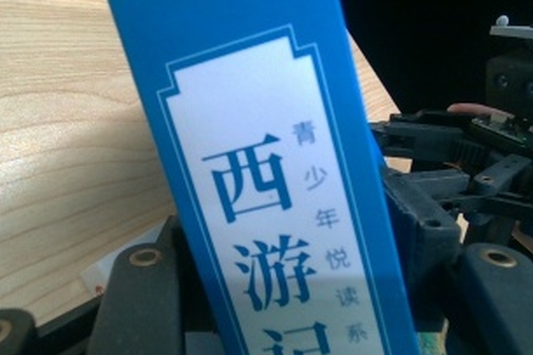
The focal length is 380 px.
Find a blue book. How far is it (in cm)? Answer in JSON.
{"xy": [233, 28], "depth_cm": 5.6}
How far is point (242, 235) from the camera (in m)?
0.08
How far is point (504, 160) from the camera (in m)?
0.18
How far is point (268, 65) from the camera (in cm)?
5.7
